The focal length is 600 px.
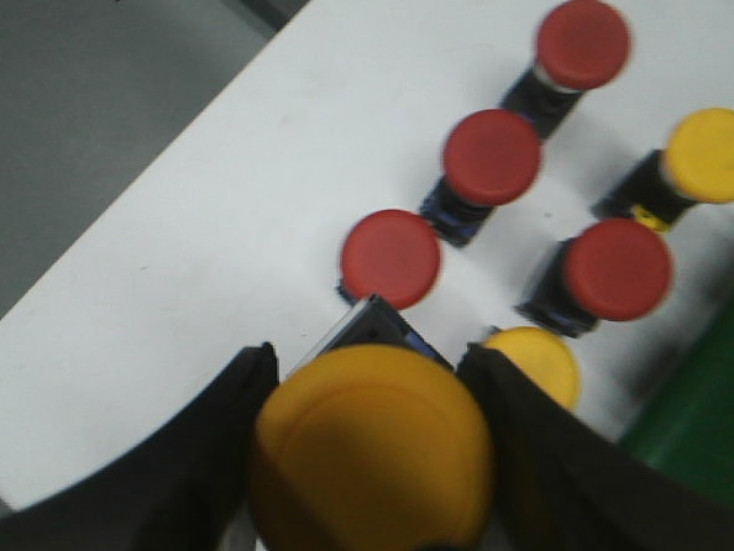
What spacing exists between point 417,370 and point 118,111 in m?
1.141

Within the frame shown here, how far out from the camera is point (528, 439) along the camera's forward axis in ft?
0.290

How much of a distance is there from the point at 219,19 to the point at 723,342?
3.628 ft

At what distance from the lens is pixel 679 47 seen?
314mm

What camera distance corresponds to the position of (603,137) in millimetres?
306

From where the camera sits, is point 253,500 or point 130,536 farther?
point 253,500

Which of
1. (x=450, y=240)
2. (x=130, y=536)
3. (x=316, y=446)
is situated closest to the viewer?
(x=130, y=536)

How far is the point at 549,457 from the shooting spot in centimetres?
8.2

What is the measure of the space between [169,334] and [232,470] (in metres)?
0.210

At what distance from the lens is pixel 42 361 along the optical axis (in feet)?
0.945

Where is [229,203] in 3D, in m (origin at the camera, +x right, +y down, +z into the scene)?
(-0.068, -0.036, 0.300)

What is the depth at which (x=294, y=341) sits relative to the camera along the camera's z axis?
0.290 meters

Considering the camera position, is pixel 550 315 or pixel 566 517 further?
pixel 550 315

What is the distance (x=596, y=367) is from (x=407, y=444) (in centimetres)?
22.0

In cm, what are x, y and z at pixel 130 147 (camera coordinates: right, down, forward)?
(-42.6, -23.0, 108.8)

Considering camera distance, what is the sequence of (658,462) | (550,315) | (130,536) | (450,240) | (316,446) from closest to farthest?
(130,536)
(316,446)
(658,462)
(550,315)
(450,240)

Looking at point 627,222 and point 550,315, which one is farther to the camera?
point 550,315

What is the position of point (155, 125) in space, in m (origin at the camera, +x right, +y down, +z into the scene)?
(-0.384, -0.272, 1.094)

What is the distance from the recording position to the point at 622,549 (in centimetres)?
6.5

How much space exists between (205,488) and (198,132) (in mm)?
255

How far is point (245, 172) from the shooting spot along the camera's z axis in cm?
30.3

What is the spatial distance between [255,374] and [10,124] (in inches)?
47.21

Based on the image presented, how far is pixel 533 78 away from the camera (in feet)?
0.834
